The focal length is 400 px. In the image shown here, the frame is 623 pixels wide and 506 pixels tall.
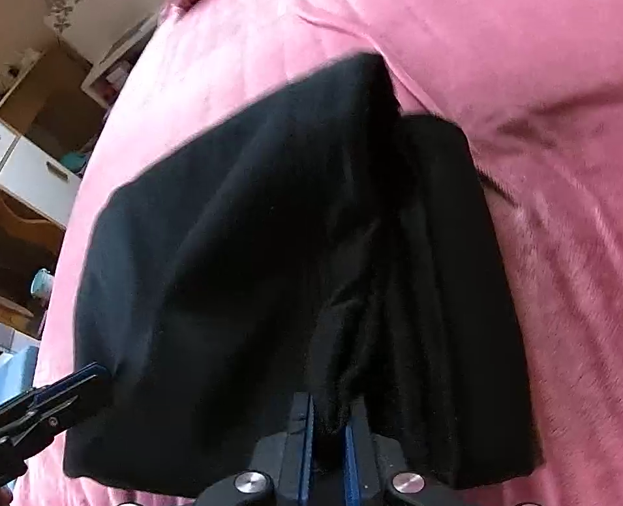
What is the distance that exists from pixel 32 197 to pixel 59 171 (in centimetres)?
21.2

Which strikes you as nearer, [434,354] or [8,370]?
[434,354]

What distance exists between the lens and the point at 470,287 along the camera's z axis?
5.54 inches

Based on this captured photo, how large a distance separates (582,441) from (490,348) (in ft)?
0.201

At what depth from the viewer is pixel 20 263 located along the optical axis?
134.6 cm

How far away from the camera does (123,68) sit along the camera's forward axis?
1529mm

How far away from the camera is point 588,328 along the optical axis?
0.459 feet

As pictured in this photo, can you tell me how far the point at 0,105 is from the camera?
1.276 metres

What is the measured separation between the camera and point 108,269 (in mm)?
249

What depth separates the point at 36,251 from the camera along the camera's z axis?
1299 millimetres

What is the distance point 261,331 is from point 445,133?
0.410 ft

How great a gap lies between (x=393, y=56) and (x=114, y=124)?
1.865 ft

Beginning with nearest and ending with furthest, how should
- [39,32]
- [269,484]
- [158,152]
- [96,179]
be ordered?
[269,484], [158,152], [96,179], [39,32]

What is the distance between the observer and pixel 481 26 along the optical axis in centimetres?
26.4

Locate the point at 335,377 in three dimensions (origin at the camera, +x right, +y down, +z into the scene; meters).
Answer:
(0.007, 0.039, 0.121)

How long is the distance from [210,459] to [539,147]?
23.2 centimetres

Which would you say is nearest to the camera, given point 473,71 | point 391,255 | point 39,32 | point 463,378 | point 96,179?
point 463,378

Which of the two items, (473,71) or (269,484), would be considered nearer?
(269,484)

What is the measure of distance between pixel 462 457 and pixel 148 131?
0.537 m

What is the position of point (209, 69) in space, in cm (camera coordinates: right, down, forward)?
(-13.9, -25.4, 49.8)

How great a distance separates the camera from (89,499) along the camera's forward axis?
0.238 metres

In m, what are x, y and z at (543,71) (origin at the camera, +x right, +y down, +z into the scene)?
(0.150, -0.124, 0.212)

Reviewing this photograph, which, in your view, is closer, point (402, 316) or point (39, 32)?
point (402, 316)
